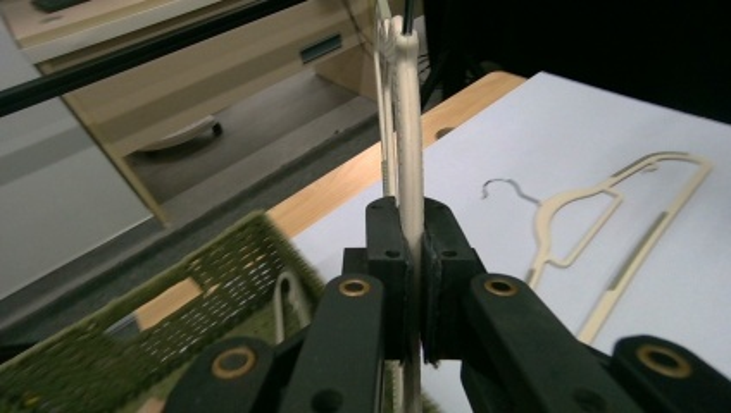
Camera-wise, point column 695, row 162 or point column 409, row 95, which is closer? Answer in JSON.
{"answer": "point column 409, row 95"}
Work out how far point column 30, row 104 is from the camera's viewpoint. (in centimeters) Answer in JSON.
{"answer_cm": 80.8}
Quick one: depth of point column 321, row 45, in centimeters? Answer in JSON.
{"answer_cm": 158.7}
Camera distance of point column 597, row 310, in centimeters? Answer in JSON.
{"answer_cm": 37.7}
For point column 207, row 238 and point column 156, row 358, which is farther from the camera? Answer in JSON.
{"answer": "point column 207, row 238"}
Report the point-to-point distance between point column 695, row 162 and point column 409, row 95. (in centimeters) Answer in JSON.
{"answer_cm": 60.8}
